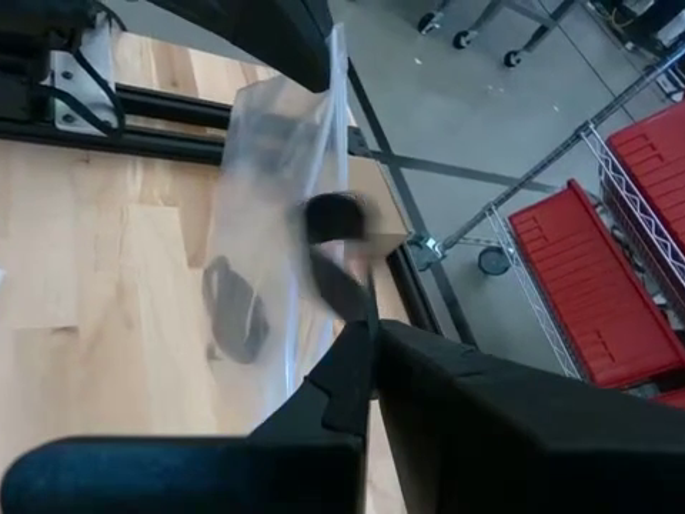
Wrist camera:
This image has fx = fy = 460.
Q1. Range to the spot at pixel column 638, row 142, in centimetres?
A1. Roughly 113.7 centimetres from the viewpoint.

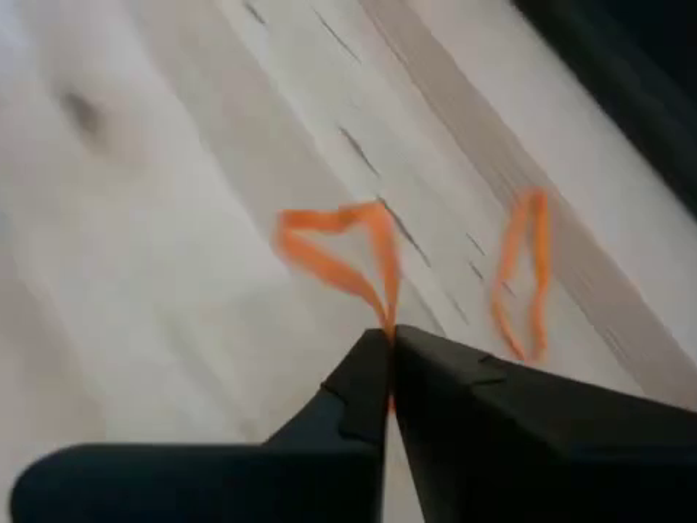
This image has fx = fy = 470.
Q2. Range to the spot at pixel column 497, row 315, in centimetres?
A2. Roughly 20.0 centimetres from the viewpoint.

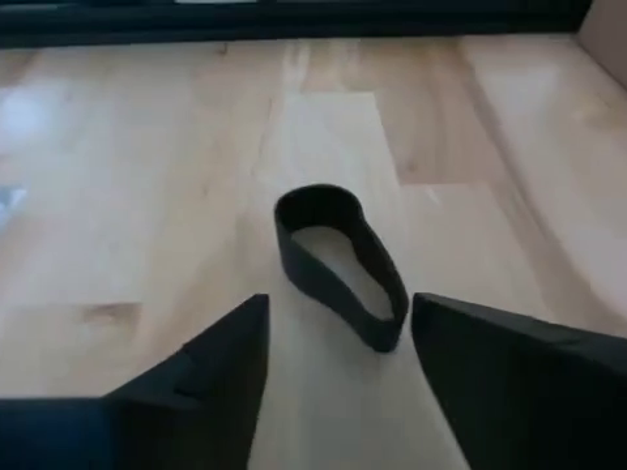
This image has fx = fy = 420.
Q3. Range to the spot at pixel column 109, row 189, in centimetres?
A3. Roughly 15.8 centimetres from the viewpoint.

